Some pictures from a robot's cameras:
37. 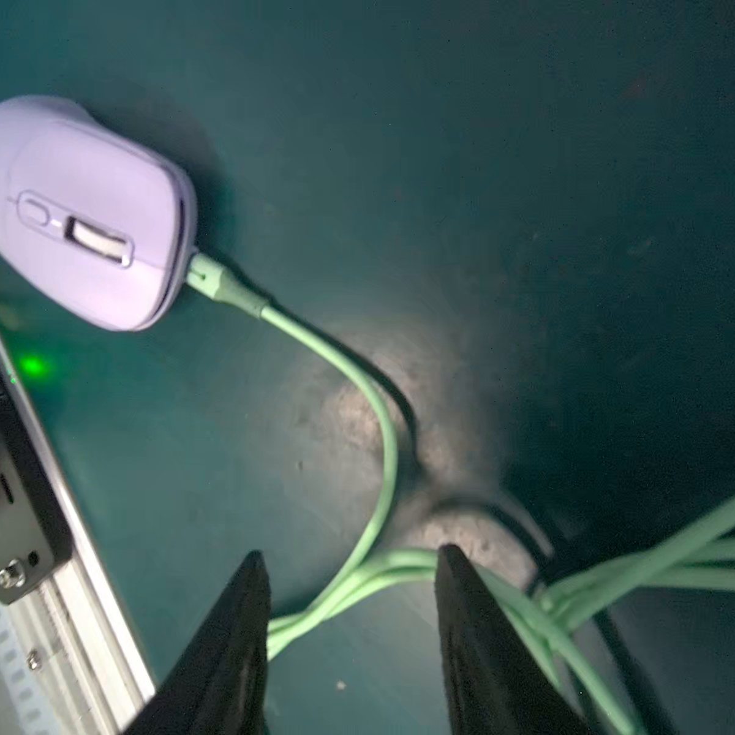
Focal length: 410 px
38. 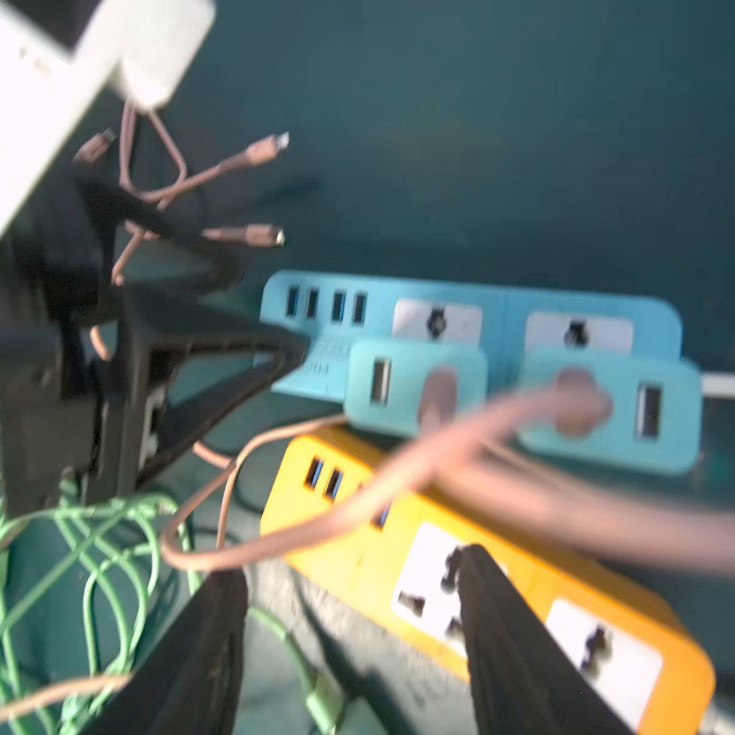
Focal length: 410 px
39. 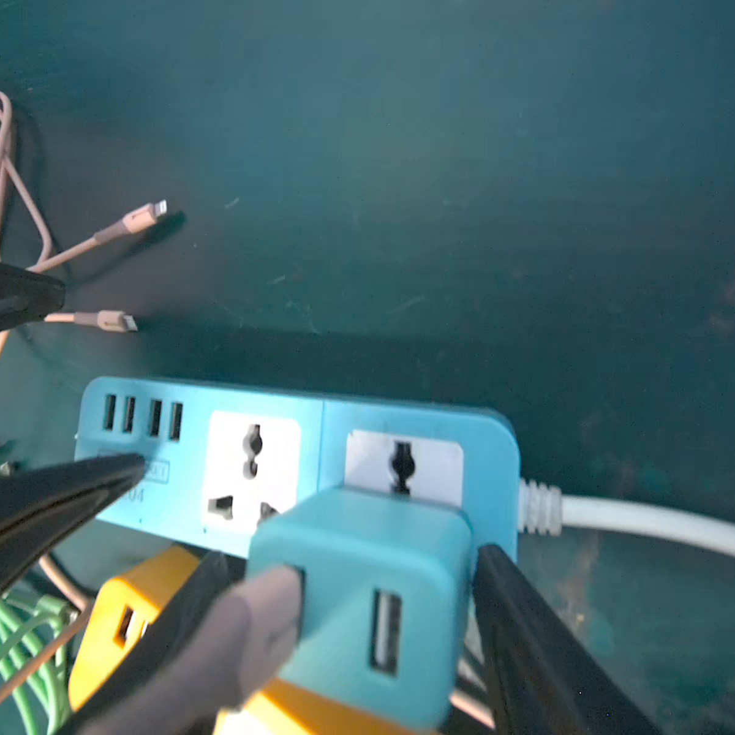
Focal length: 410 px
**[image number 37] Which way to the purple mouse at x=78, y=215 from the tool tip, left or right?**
left

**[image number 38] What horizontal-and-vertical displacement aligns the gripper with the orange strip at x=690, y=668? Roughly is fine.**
11 centimeters right, 6 centimeters down

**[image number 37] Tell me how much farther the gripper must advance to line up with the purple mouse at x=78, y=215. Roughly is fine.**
7 centimeters

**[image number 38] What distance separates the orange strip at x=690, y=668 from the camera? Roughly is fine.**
13 centimeters

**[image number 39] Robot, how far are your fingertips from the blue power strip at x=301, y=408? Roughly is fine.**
5 centimeters

